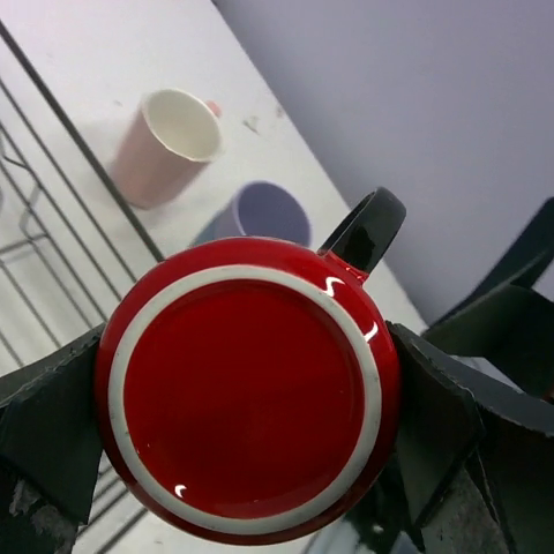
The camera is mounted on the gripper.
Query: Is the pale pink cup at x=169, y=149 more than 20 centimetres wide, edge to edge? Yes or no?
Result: No
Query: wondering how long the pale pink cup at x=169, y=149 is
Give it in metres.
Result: 0.122 metres
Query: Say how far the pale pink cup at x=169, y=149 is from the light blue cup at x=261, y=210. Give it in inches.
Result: 3.8 inches
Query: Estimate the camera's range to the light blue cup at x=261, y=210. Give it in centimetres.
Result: 41.4 centimetres
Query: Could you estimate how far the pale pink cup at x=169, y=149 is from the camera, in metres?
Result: 0.391 metres
